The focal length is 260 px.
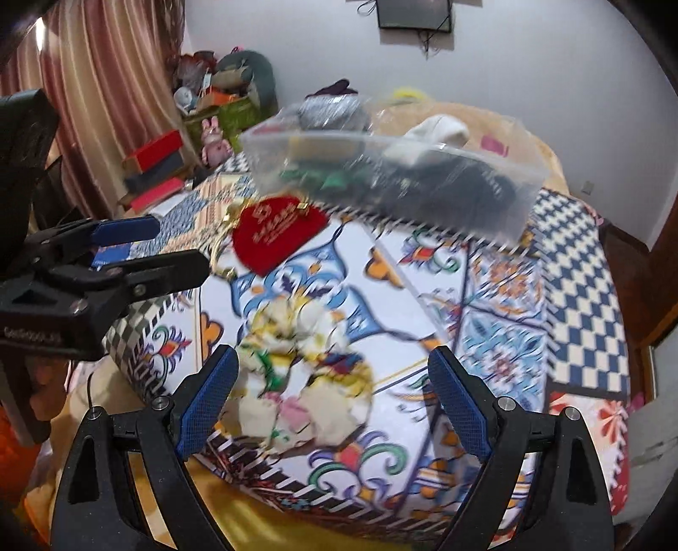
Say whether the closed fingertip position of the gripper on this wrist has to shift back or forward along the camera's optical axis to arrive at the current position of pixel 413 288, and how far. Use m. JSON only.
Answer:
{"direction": "forward", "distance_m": 0.035}

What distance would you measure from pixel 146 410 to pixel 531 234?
280 millimetres

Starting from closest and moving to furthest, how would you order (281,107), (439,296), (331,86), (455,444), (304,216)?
(455,444) < (439,296) < (304,216) < (331,86) < (281,107)

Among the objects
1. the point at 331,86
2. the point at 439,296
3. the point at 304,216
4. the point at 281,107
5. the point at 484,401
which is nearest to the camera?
the point at 484,401

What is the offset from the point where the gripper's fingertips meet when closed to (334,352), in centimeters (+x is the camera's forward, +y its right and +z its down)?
(-0.8, 0.1, -0.3)

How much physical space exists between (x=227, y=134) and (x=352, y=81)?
2.739 feet

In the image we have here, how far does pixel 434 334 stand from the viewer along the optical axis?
14.1 cm

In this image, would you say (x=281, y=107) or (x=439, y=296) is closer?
(x=439, y=296)

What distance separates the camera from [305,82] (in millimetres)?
1350

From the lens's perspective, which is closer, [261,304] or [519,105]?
[261,304]

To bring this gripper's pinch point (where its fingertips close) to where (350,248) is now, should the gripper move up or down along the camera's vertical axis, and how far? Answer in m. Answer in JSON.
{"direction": "up", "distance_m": 0.061}

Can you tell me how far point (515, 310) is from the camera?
5.58 inches

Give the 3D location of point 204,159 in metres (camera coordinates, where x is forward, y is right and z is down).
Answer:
(0.987, -0.566, -0.548)

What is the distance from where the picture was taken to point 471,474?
3.39 inches

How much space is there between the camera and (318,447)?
0.11 meters

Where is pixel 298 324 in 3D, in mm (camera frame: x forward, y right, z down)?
(137, -17, 23)

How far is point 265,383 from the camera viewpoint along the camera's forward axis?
0.12 m

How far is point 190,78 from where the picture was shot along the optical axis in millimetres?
1283

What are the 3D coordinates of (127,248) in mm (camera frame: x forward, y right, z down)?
(679, -683, -111)

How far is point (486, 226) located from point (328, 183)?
13.5cm

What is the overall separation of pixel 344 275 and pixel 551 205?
0.25 m

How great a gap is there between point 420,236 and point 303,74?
5.702ft

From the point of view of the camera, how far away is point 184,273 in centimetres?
10.6

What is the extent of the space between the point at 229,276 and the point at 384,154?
14.8cm

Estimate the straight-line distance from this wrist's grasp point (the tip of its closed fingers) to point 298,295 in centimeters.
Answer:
5.8

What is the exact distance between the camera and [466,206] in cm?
16.8
